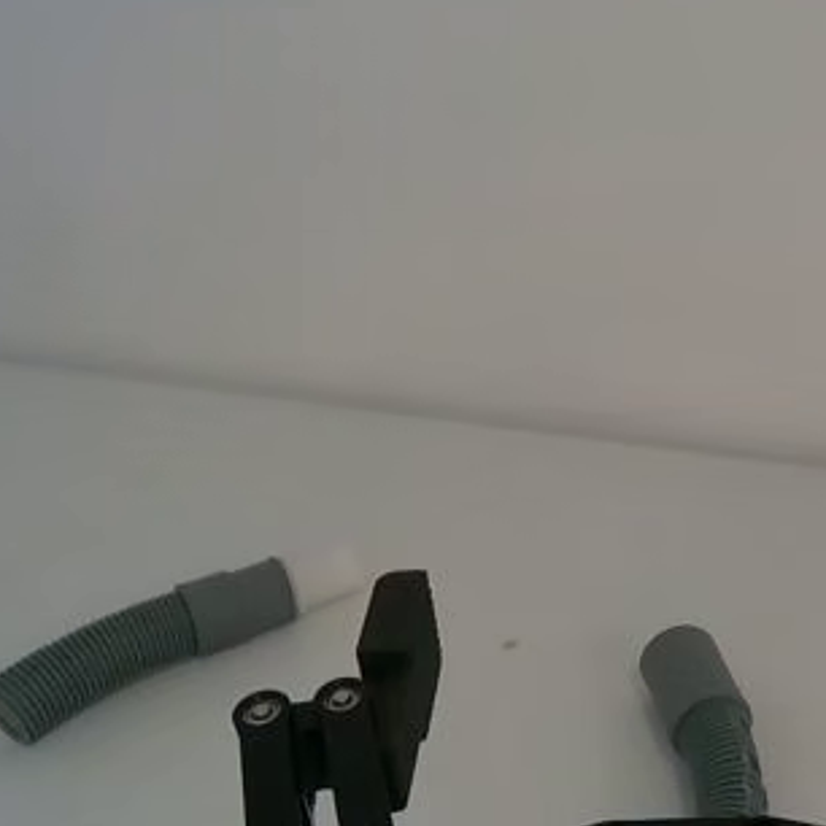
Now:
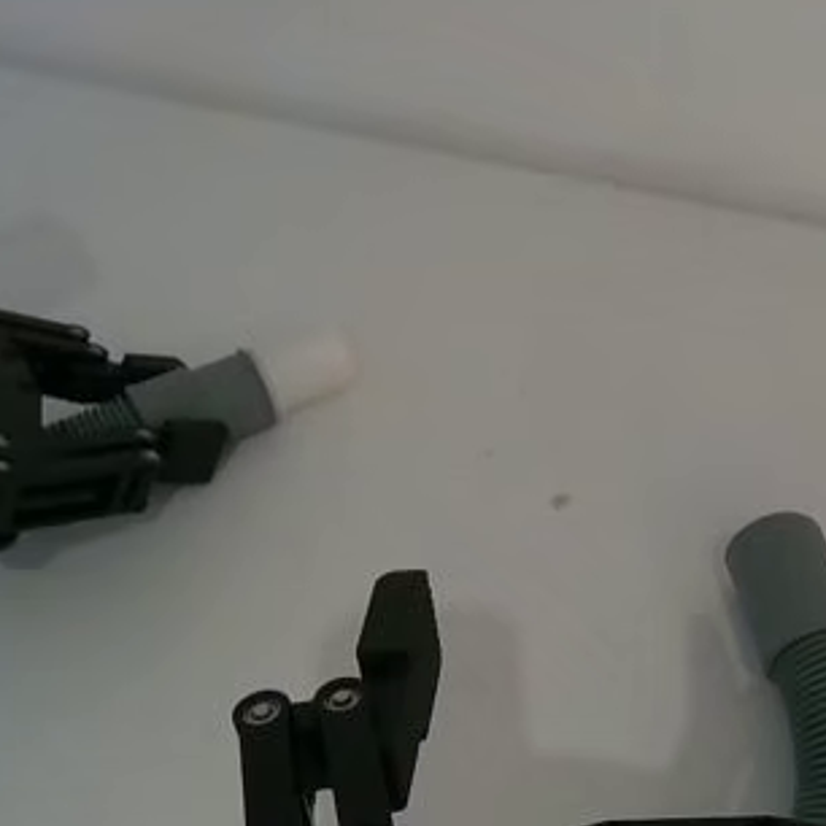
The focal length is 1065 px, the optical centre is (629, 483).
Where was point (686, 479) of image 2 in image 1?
[613, 627]
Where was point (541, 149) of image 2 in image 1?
[495, 395]
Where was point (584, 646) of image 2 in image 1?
[530, 748]
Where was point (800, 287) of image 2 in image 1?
[704, 489]
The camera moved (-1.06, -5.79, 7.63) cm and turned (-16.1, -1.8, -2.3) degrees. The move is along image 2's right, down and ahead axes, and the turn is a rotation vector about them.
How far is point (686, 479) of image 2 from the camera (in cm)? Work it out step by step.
Same point in image 1: (613, 627)
Lens distortion: small
Without the rotation = (613, 627) rotated by (16.1, 1.8, 2.3) degrees = (647, 326)
Shift in y = 326 - 479 = -153 px
Pixels from centre = 326 - 483 = -157 px
Depth = (focal length · move down - pixels from centre · move ahead) / shift = (1065 · (-5.79) - (-157) · 7.63) / (-153) = (-6166.35 - (-1197.91)) / (-153) = -4968.44 / (-153) = 32.5 cm
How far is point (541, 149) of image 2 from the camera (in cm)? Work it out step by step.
Same point in image 1: (495, 395)
Lens distortion: small
Without the rotation = (495, 395) rotated by (16.1, 1.8, 2.3) degrees = (531, 74)
Shift in y = 74 - 149 = -75 px
Pixels from centre = 74 - 483 = -409 px
Depth = (focal length · move down - pixels from centre · move ahead) / shift = (1065 · (-5.79) - (-409) · 7.63) / (-75) = (-6166.35 - (-3120.67)) / (-75) = -3045.68 / (-75) = 40.6 cm
